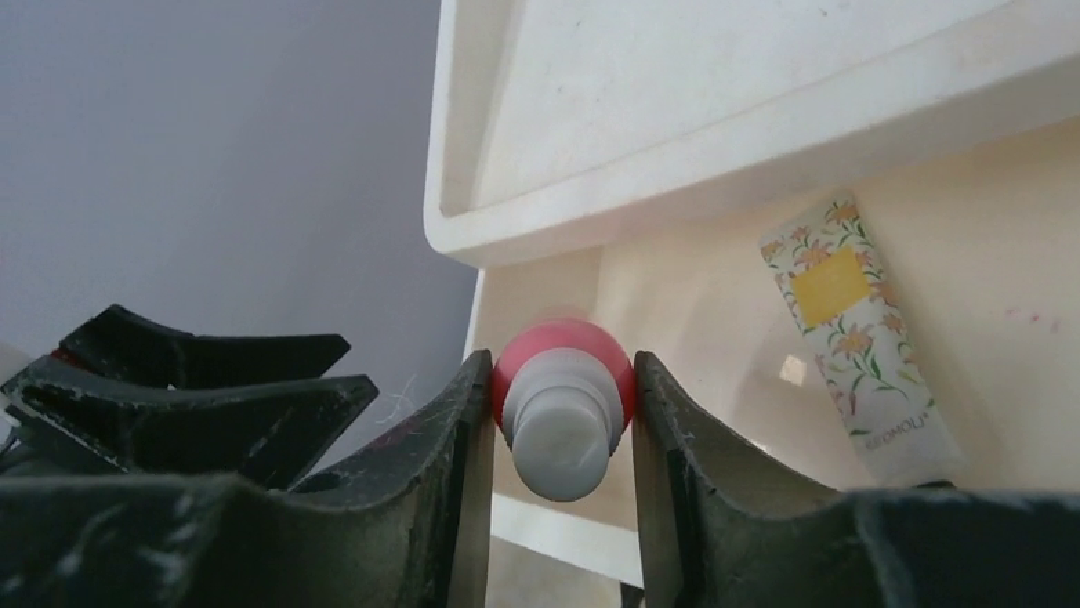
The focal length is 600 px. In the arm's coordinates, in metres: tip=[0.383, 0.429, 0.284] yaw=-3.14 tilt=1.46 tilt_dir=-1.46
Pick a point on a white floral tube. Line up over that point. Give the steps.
White floral tube: pixel (819, 252)
Where the gripper would land: (768, 443)
Offset right in the picture ≈ 0.037 m
Offset up in the picture ≈ 0.057 m
Picture right, in the arm's axes = (cos(yaw), sin(yaw)) = (cos(-3.14), sin(-3.14)) = (-1.000, -0.002)
Picture up, in the arm's axes = (-sin(yaw), cos(yaw)) = (0.002, -1.000)
Move = offset right * picture right + offset up * picture up = 0.037 * (-1.000, -0.002) + 0.057 * (0.002, -1.000) = (-0.037, -0.057) m
New position = tip + move = (0.383, 0.429) + (-0.037, -0.057) = (0.346, 0.372) m
Length of the move = sqrt((-0.037)^2 + (-0.057)^2) = 0.068 m
Already lined up (within 0.02 m)? 0.068 >= 0.02, so no
